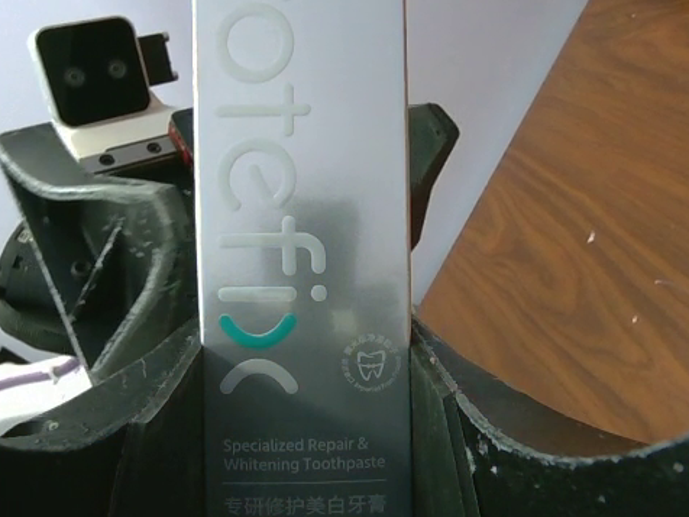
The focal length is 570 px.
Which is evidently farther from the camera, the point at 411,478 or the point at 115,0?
the point at 115,0

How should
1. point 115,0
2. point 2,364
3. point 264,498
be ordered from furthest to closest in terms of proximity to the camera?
point 115,0 > point 2,364 > point 264,498

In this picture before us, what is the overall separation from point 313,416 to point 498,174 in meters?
0.555

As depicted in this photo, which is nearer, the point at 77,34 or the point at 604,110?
the point at 77,34

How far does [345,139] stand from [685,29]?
1.339ft

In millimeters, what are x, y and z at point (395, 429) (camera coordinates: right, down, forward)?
(10, 33, 112)

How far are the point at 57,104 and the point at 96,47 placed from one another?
2.9 cm

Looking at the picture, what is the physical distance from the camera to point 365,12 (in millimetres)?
115

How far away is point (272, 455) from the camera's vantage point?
11.0 centimetres

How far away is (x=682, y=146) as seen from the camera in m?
0.373

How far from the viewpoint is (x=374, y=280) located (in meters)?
0.114

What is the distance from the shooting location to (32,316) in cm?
26.6

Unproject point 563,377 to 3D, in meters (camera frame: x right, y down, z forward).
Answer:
(0.151, 0.082, 0.401)

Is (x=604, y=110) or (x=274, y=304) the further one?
(x=604, y=110)

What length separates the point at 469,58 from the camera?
2.009 feet

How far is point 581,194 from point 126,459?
454 mm

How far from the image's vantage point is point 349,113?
0.114m

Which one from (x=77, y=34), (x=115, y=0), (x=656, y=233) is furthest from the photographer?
(x=115, y=0)

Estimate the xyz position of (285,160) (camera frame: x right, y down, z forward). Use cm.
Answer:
(-1.2, -2.0, 11.3)

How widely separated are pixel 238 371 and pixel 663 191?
13.94 inches

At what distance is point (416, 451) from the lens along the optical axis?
0.365 ft

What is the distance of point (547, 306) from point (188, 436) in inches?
15.57

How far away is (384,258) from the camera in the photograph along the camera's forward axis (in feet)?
0.376
